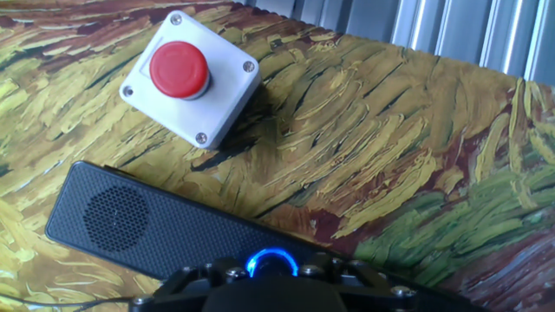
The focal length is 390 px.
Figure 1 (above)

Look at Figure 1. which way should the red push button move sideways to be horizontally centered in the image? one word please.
right
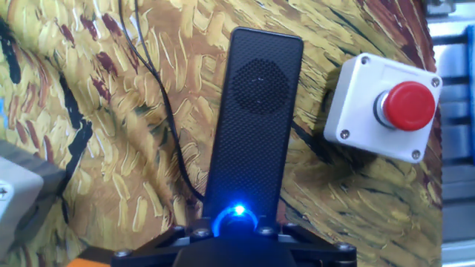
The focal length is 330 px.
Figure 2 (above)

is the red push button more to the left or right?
right
